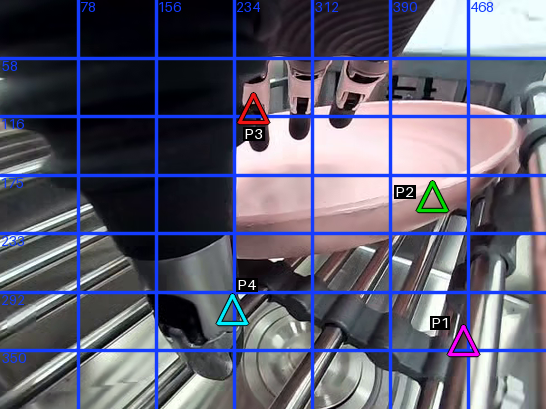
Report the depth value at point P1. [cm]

7.1

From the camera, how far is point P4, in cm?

7.3

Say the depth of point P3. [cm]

14.9

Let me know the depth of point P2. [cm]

9.4

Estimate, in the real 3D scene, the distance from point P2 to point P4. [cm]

7.4

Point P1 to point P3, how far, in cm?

13.1

